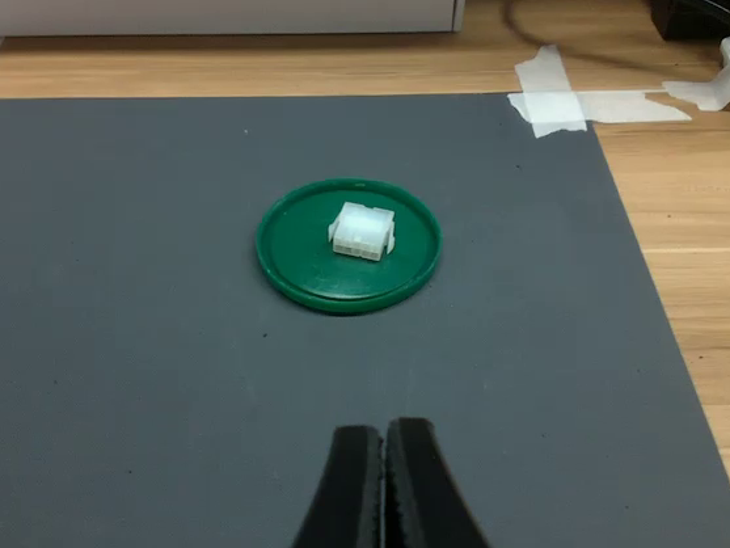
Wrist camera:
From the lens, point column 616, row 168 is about 43.1 cm away.
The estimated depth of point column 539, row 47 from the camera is 51.9 cm.
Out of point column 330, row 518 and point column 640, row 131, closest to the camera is point column 330, row 518.
